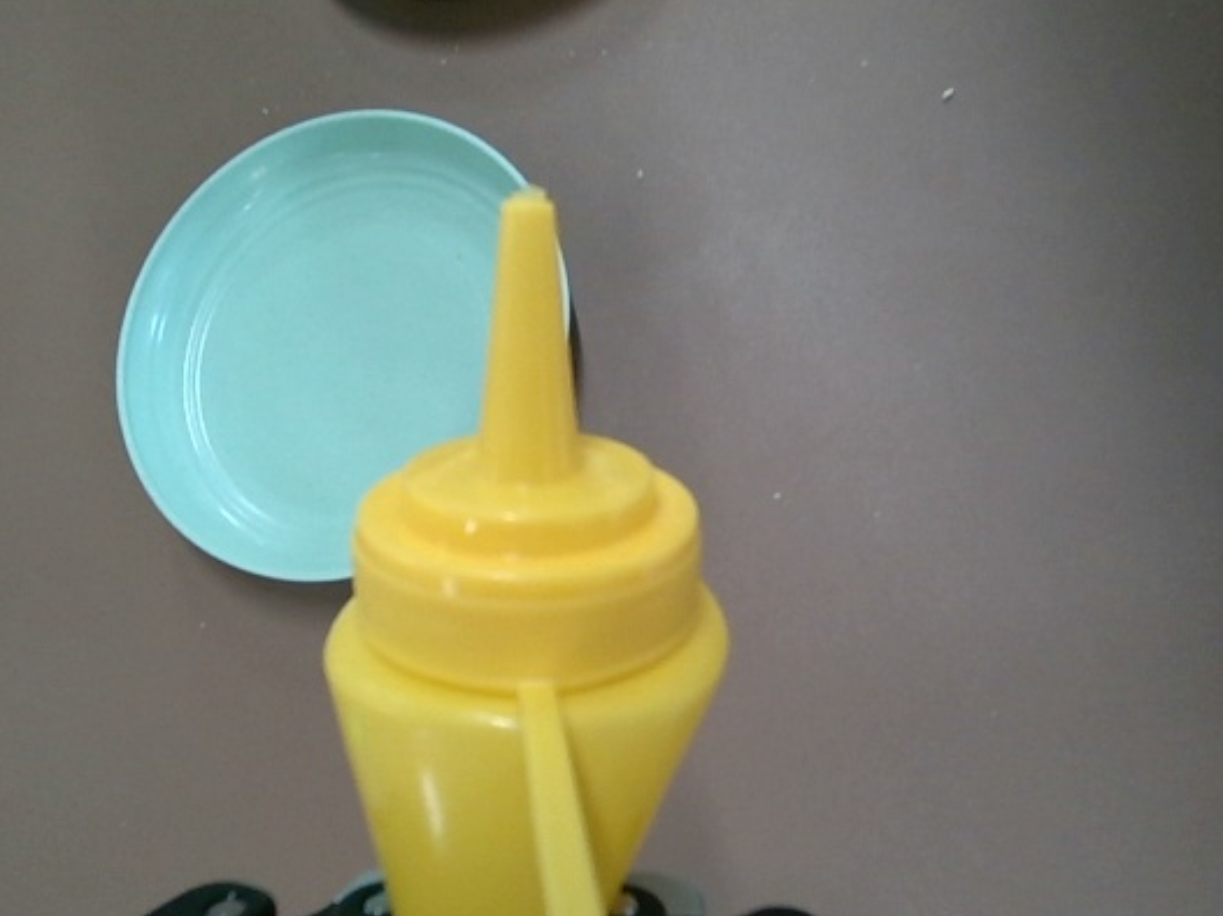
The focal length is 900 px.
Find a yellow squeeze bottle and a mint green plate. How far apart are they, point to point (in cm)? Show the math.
Yellow squeeze bottle: pixel (528, 642), depth ≈ 9.4 cm
Mint green plate: pixel (308, 324), depth ≈ 38.4 cm
Gap in the image plane ≈ 15.5 cm
Depth gap = 38.4 - 9.4 = 29.0 cm
Distance = √(gap in the image plane² + depth gap²) = √(15.5² + 29.0²) = 32.9 cm
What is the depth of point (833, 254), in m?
0.35
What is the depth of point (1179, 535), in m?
0.31
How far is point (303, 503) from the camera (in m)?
0.37
